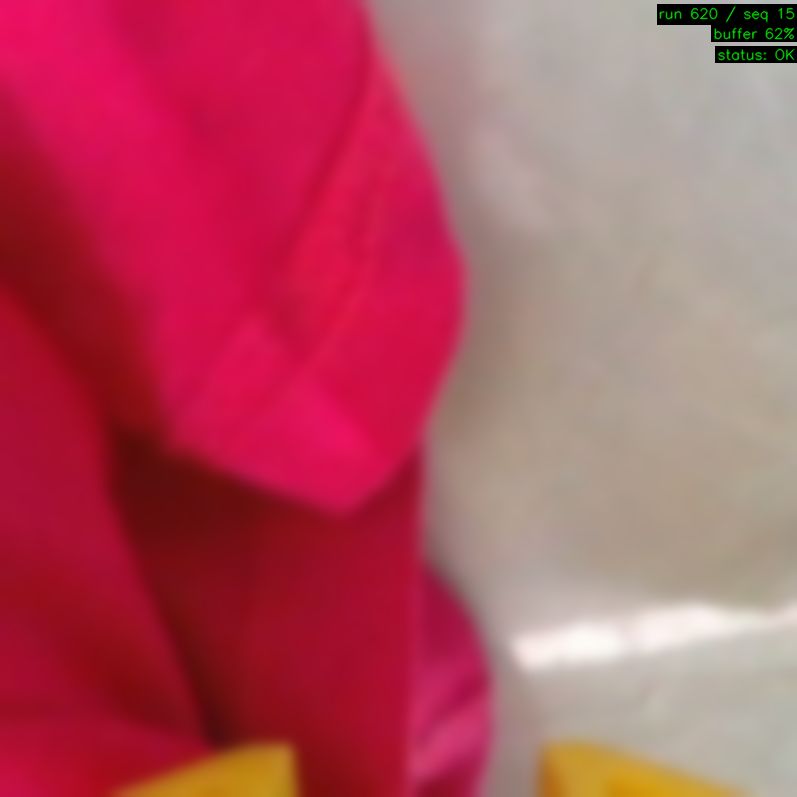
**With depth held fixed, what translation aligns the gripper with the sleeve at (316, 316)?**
left 1.0 centimeters and up 4.2 centimeters

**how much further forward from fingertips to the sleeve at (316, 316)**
2.1 centimeters

